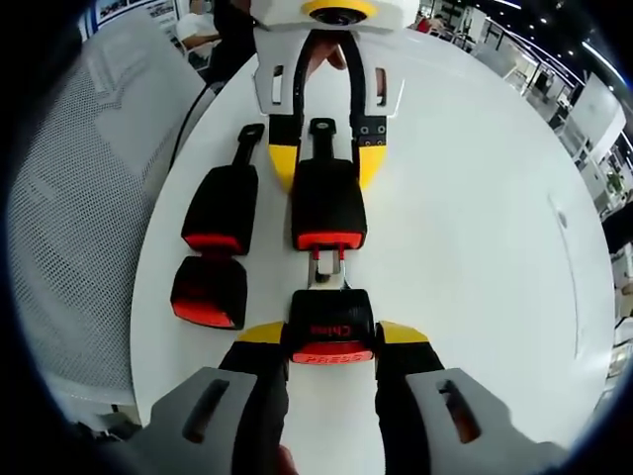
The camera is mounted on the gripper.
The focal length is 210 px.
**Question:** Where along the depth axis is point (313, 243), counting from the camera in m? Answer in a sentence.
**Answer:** Seen from the camera, point (313, 243) lies at a depth of 0.137 meters.

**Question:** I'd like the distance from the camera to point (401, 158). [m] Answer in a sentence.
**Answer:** The estimated depth of point (401, 158) from the camera is 0.203 meters.

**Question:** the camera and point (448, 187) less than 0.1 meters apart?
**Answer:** no

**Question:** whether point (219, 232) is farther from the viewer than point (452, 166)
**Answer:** no

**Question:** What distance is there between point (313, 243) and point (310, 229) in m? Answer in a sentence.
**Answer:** Taking depth into account, point (313, 243) and point (310, 229) are 0.012 meters apart.

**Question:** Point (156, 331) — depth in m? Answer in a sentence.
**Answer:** Point (156, 331) appears at a camera distance of 0.117 meters.

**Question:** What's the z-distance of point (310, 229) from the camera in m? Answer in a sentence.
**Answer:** Point (310, 229) has a depth from the camera of 0.130 meters.

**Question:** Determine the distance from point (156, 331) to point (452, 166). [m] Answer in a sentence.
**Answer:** The estimated distance from point (452, 166) to point (156, 331) is 0.344 meters.

